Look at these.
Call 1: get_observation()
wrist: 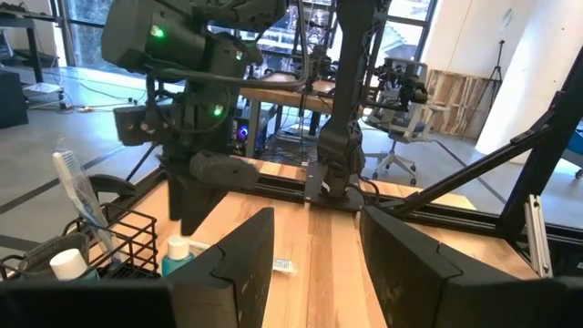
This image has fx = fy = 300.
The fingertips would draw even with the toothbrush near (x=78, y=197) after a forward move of 6.3 inches.
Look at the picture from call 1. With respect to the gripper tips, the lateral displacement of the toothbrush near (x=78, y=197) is 8.7 inches left.
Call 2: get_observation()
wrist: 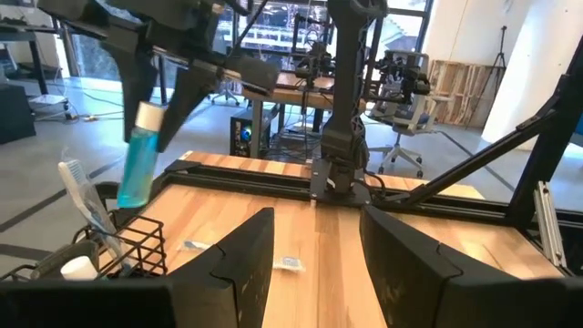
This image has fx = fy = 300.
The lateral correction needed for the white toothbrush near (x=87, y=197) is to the left.
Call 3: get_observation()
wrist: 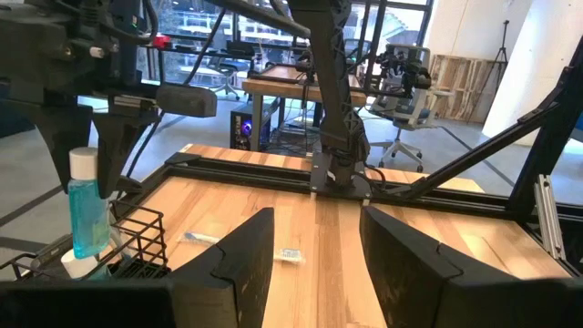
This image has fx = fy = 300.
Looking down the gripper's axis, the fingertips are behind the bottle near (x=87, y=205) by 4.3 inches.
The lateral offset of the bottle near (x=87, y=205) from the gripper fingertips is 6.8 inches left.
